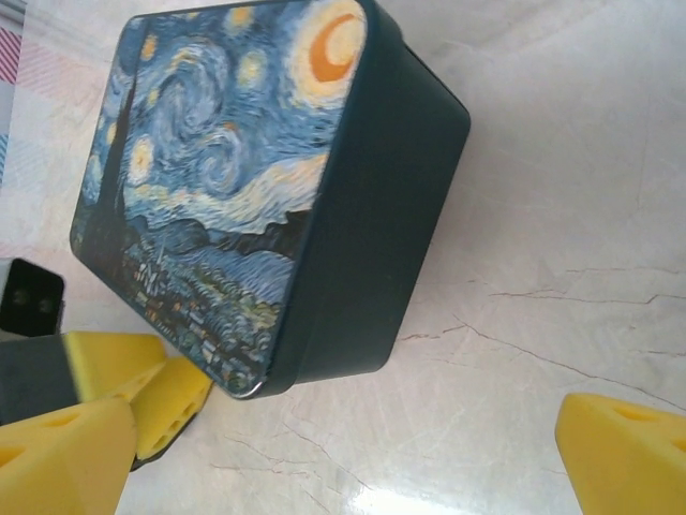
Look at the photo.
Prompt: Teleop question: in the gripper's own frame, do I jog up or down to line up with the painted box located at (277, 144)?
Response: up

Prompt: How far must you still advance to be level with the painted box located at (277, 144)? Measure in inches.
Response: 3

